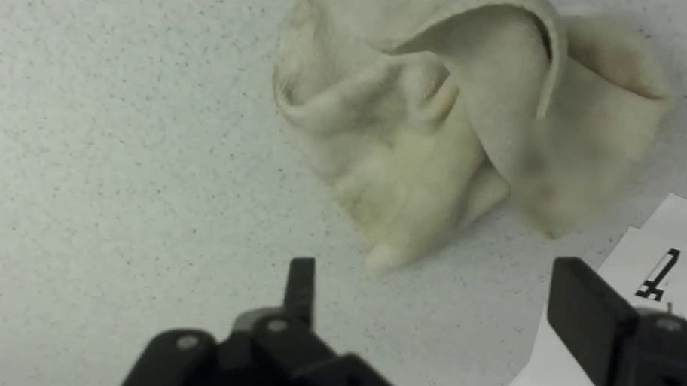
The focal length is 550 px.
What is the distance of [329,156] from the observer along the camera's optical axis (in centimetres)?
32.1

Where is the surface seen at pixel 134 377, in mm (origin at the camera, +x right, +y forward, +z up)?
(-39, 101, -34)

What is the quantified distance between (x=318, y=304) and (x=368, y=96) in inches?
6.11

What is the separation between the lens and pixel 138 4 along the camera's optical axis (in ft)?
0.923

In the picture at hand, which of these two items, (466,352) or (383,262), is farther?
(466,352)

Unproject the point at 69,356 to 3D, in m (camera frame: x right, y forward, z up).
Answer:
(-0.211, 0.416, -0.126)

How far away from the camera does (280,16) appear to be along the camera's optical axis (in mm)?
283

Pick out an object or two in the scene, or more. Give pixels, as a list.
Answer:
- towel [499, 101]

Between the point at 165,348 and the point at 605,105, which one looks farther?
the point at 605,105

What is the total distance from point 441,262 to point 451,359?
0.305 feet

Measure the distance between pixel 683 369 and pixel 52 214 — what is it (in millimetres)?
351

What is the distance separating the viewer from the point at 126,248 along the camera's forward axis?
36.0 centimetres

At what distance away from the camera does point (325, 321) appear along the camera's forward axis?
38.9 centimetres

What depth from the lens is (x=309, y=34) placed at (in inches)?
11.27

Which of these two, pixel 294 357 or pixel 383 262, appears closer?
pixel 294 357

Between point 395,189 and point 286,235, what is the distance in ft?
0.251

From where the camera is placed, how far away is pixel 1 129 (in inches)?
12.57

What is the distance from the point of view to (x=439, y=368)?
16.30 inches
